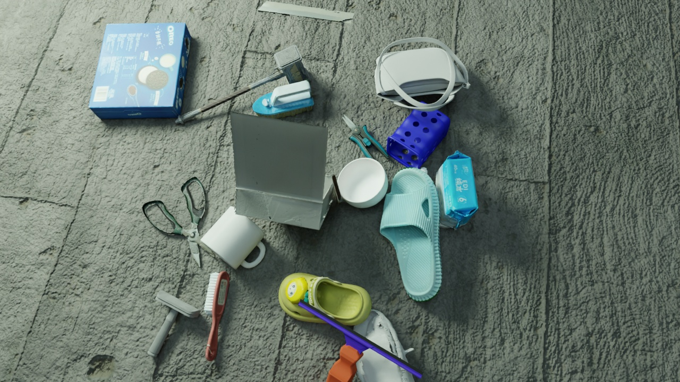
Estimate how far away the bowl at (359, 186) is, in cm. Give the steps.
Edges: (337, 182), (388, 182)
True size parallel to the image plane ~ 10.6 cm
Size in the image = 388 - 337 = 51 px
Focal length ~ 490 px
Distance from the camera = focal length * true size / size in the image = 490 * 10.6 / 51 = 101.8 cm
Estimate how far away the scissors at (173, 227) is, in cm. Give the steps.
Edges: (198, 178), (198, 266)
True size parallel to the image plane ~ 18.5 cm
Size in the image = 266 - 178 = 88 px
Distance from the camera = focal length * true size / size in the image = 490 * 18.5 / 88 = 103.0 cm
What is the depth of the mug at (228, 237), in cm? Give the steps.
Edges: (213, 224), (262, 260)
True size parallel to the image plane ~ 12.1 cm
Size in the image = sqrt((262 - 213)**2 + (260 - 224)**2) = 61 px
Distance from the camera = focal length * true size / size in the image = 490 * 12.1 / 61 = 97.2 cm
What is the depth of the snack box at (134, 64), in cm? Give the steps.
Edges: (96, 70), (187, 70)
True size parallel to the image plane ~ 21.4 cm
Size in the image = 187 - 96 = 91 px
Distance from the camera = focal length * true size / size in the image = 490 * 21.4 / 91 = 115.2 cm
